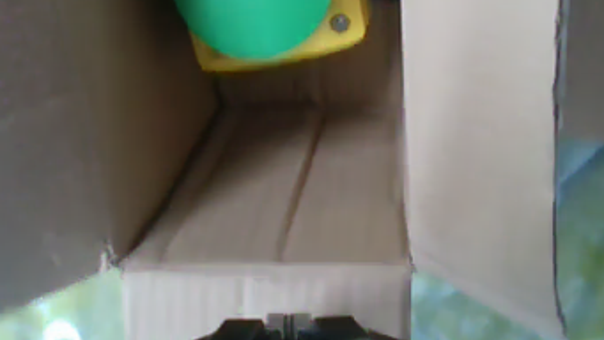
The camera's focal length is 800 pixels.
Estimate depth: pixel <32, 314>. I need it in centimeters. Number only.
=> 39.8
closer one? pixel <78, 309> / pixel <241, 11>
=> pixel <241, 11>
Between pixel <590, 300> and pixel <307, 16>, which is nearer the lens?
=> pixel <307, 16>
Give me the direct distance from pixel <32, 314> to pixel <340, 80>. I need it in centimeters. Number only.
=> 19.9
